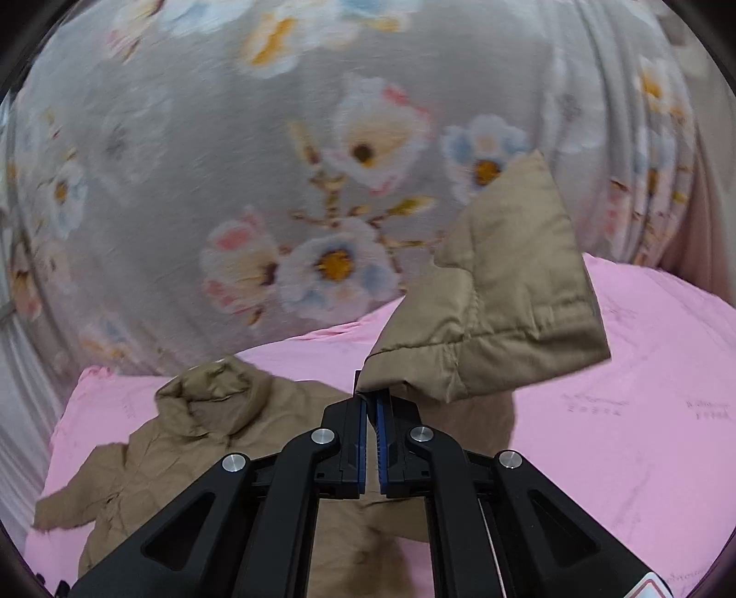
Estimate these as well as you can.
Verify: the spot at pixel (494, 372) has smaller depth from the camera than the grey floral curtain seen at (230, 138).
yes
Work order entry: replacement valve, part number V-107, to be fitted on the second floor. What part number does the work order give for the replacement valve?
The part number for the replacement valve is V-107.
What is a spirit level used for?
A spirit level is used to check whether a surface is perfectly horizontal or vertical.
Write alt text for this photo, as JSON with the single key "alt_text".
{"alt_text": "A black two-fingered gripper holding part of a tan jacket above a pink surface, with a floral curtain behind"}
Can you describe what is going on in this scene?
A black gripper is holding part of a tan padded jacket, with one section lifted up. The rest of the jacket lies on a pink surface. Behind it hangs a grey fabric printed with large flowers.
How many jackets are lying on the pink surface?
One jacket.
